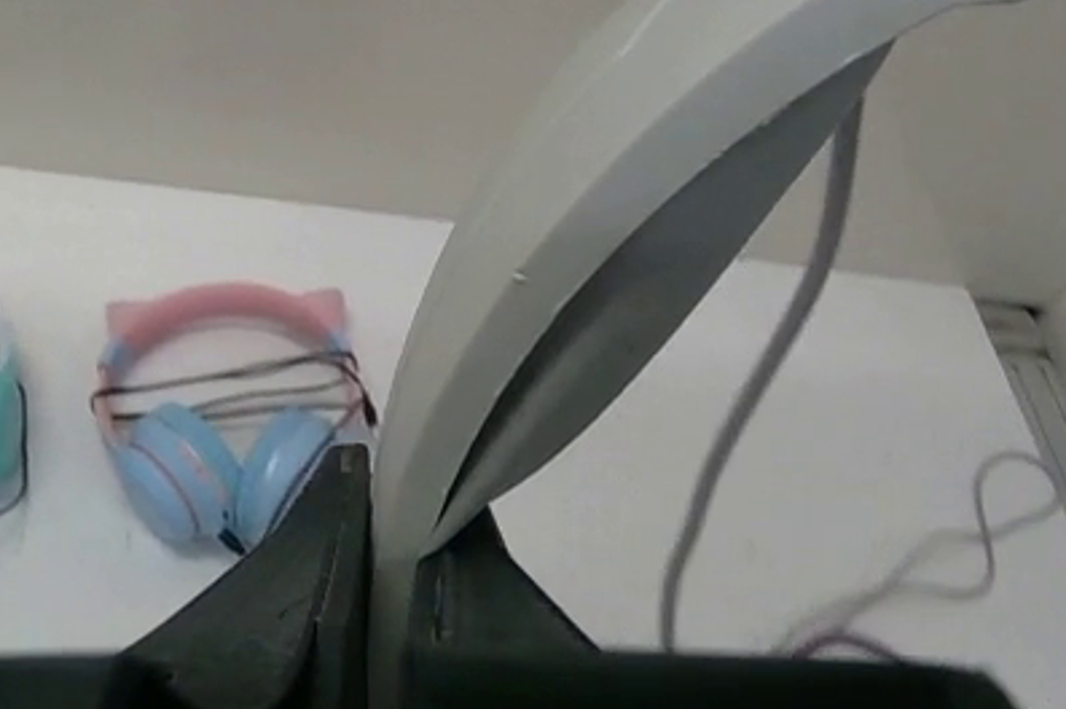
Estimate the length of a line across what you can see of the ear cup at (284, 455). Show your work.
True size: about 8.5 cm
Opposite edges: (234, 528), (313, 414)
Apparent size = sqrt((313 - 234)^2 + (528 - 414)^2) = 139 px
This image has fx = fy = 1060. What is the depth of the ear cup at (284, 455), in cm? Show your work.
Distance = focal length * true size / apparent size = 1060 * 8.5 / 139 = 64.8 cm
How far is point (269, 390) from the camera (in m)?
0.744
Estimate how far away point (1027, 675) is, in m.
0.752
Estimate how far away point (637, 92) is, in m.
0.094
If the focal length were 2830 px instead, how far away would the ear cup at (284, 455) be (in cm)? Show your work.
Distance = focal length * true size / apparent size = 2830 * 8.5 / 139 = 173.1 cm
